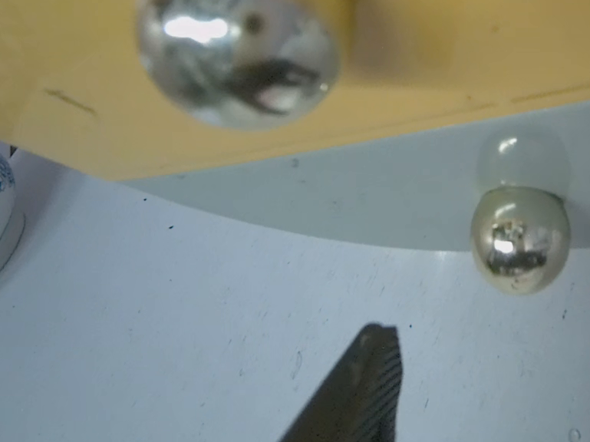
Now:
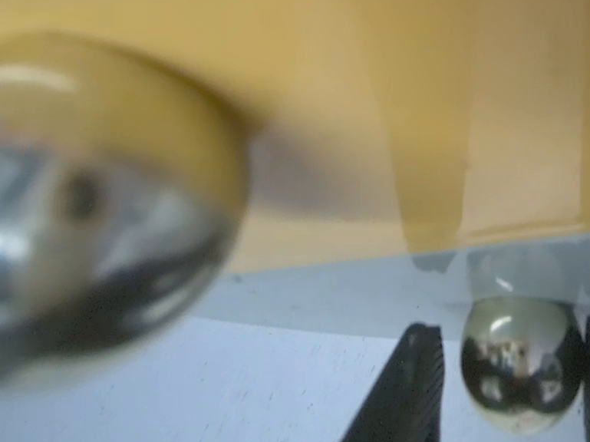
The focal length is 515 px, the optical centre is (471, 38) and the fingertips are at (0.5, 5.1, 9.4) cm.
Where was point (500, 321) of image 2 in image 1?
[504, 208]
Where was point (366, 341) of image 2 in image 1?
[381, 256]
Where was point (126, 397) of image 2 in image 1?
[153, 319]
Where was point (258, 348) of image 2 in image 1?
[277, 274]
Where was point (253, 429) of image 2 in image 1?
[273, 341]
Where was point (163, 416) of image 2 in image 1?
[188, 334]
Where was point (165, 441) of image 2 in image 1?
[190, 355]
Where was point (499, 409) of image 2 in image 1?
[500, 270]
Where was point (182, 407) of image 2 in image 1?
[206, 325]
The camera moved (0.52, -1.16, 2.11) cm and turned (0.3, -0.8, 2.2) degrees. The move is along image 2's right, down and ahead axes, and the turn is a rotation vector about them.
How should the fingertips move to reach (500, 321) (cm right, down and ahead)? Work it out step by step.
In image 1: (504, 208)
Lens distortion: small
Without the rotation = (504, 208) rotated by (-0.3, 0.8, -2.2) degrees = (518, 210)
Parallax in y = 210 - 321 = -111 px
Pixels from centre = 210 - 38 = 172 px
Depth = (focal length × move down - pixels from centre × move ahead) / parallax = (515 × (-1.16) - 172 × 2.11) / (-111) = (-597.4 - 362.92) / (-111) = -960.32 / (-111) = 8.7 cm
Right of the camera ≈ 0.5 cm
Down from the camera ≈ 4.4 cm
From the fingertips = (right, down, depth) - fingertips = (0.5, 4.4, 8.7) - (0.5, 5.1, 9.4) = (0.0, -0.7, -0.7) cm
Would closing now pinch that exact spot? yes
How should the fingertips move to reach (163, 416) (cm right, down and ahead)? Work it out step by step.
In image 1: (188, 334)
Lens distortion: small
Without the rotation = (188, 334) rotated by (-0.3, 0.8, -2.2) degrees = (208, 346)
Parallax in y = 346 - 416 = -70 px
Pixels from centre = 346 - 38 = 308 px
Depth = (focal length × move down - pixels from centre × move ahead) / parallax = (515 × (-1.16) - 308 × 2.11) / (-70) = (-597.4 - 649.88) / (-70) = -1247.28 / (-70) = 17.8 cm
Right of the camera ≈ -10.7 cm
Down from the camera ≈ 12.2 cm
From the fingertips = (right, down, depth) - fingertips = (-10.7, 12.2, 17.8) - (0.5, 5.1, 9.4) = (-11.2, 7.1, 8.4) cm
Would closing now pinch that exact spot? no
